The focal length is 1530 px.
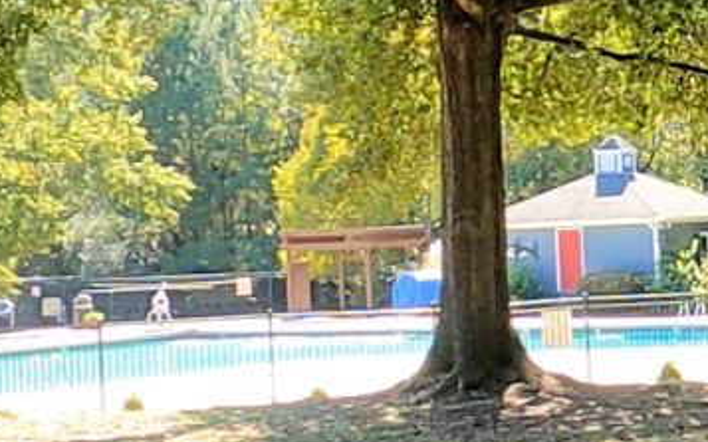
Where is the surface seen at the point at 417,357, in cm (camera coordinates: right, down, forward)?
(137, 296, 3294)

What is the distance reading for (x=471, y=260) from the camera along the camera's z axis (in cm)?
1696

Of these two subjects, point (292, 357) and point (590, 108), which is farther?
point (292, 357)

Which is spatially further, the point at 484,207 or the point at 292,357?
the point at 292,357

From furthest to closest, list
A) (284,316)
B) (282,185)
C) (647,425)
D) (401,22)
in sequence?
(282,185) → (284,316) → (401,22) → (647,425)

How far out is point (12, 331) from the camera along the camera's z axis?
43806 mm

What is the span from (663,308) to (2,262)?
22339 mm

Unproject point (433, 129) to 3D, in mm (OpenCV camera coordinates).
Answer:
(1175, -1348, 22822)

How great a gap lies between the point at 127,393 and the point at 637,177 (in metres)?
28.8

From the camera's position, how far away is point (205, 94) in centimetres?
6568

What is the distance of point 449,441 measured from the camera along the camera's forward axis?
46.5ft

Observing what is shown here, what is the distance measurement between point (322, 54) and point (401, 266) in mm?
37257

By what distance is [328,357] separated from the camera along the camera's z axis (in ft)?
115

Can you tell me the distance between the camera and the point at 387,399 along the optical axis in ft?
56.1

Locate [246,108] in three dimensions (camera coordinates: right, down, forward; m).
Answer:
(-4.52, -4.75, 64.79)

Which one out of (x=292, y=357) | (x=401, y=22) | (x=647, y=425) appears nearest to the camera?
(x=647, y=425)

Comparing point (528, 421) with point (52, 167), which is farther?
point (52, 167)

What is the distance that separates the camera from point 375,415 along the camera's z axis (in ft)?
52.6

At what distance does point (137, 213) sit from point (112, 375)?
101 ft

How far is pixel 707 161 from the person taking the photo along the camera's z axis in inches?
2298

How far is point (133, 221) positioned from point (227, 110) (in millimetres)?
6238

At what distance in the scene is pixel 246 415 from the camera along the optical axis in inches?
681

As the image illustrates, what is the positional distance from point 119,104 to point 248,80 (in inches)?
580
